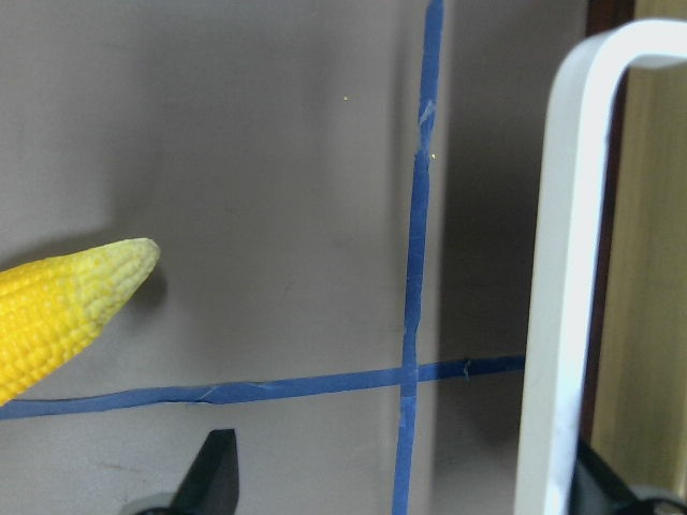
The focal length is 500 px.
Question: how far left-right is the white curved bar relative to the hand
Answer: Right: 7.6cm.

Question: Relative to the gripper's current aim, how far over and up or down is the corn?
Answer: Left: 12.0cm and up: 3.9cm.

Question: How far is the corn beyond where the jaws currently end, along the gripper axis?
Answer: 2.8cm.

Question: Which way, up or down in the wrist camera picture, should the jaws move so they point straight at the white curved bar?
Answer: Up.

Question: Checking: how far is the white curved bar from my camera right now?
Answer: 14.4cm.

